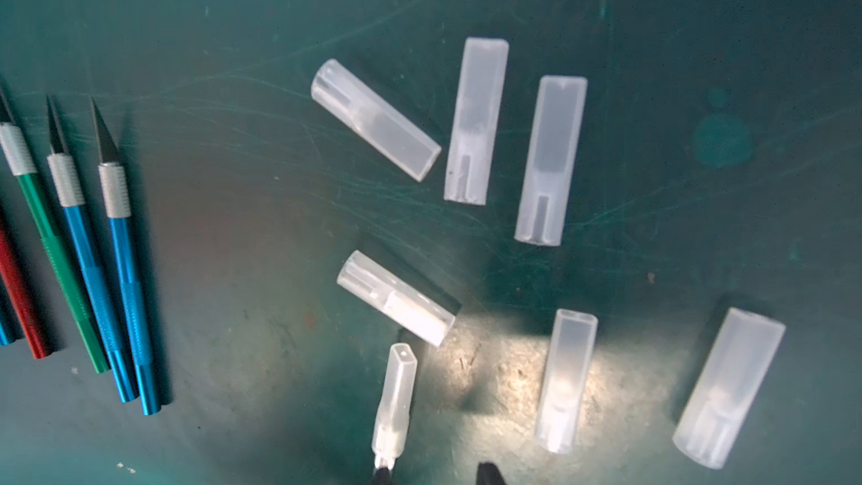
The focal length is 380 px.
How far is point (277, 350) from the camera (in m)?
0.16
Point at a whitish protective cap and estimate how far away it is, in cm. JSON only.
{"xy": [750, 335], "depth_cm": 9.9}
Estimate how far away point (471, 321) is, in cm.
12.7
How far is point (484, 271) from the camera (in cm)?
12.1
